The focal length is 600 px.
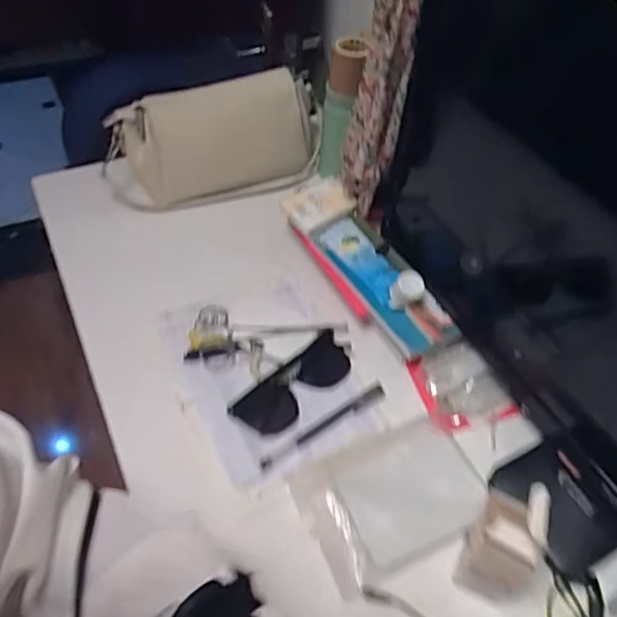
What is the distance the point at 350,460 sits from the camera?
53.6cm

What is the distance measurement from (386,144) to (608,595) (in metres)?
0.426

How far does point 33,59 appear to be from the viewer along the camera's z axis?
1695 mm

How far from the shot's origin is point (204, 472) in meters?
0.541

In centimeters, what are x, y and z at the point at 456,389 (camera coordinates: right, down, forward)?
(14.5, 7.9, 59.3)

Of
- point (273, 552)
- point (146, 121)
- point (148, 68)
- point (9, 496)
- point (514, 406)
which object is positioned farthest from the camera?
point (148, 68)

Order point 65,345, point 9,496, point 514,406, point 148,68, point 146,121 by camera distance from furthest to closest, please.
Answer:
point 65,345
point 148,68
point 146,121
point 514,406
point 9,496

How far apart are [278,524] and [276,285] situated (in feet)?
0.872

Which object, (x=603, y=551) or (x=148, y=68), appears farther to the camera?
(x=148, y=68)

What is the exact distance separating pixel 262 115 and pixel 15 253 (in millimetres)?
1279

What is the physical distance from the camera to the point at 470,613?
0.469 metres

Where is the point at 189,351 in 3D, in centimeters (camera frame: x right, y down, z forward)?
(-12.0, 4.3, 61.0)

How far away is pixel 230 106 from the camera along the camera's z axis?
0.712 meters

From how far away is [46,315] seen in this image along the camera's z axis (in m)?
1.735

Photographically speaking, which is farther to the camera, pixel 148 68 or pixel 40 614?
pixel 148 68

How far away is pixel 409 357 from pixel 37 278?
1.434 meters

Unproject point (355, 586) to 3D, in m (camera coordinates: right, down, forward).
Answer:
(0.036, 0.217, 0.472)

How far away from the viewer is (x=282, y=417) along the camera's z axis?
1.868ft

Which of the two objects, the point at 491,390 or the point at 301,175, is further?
the point at 301,175

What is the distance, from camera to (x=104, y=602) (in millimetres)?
332

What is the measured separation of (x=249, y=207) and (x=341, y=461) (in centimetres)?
33.9

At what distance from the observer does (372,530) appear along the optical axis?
50.2 centimetres

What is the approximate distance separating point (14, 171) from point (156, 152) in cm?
141.0
